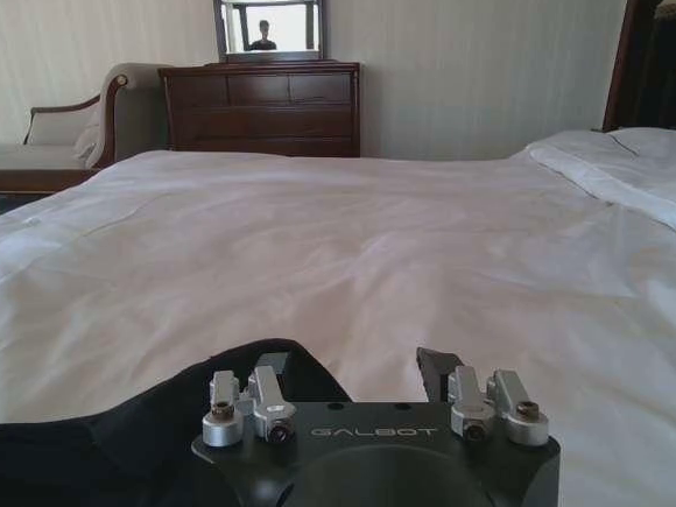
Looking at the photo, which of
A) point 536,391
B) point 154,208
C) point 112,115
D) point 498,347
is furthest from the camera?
point 112,115

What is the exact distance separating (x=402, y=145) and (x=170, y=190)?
97.02 inches

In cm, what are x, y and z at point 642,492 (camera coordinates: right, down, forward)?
(17.0, 13.4, 25.2)

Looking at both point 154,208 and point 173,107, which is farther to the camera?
point 173,107

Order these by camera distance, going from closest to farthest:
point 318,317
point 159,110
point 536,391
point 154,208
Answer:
1. point 536,391
2. point 318,317
3. point 154,208
4. point 159,110

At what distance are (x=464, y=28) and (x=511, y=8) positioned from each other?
0.29m

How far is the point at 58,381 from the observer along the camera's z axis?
0.34m

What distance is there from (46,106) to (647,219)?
3.74m

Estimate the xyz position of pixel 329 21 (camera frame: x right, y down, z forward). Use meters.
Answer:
(-0.055, -1.462, 2.878)

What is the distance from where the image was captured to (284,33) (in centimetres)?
289.5

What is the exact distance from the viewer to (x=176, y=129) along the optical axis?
2721 millimetres

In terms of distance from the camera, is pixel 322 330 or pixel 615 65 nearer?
pixel 322 330

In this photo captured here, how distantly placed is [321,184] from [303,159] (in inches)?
11.37

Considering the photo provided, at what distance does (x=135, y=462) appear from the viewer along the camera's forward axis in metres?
0.24

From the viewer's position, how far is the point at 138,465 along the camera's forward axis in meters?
0.23

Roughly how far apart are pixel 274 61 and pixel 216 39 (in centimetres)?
48.0

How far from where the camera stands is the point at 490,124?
3.02 metres

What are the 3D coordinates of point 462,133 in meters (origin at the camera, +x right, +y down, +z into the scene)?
(0.828, -0.802, 3.057)

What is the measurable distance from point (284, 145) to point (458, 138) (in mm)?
1190

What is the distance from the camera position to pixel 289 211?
2.372 ft

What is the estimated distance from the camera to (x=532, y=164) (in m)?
1.13

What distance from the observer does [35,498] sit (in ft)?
0.81

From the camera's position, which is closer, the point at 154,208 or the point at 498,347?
the point at 498,347
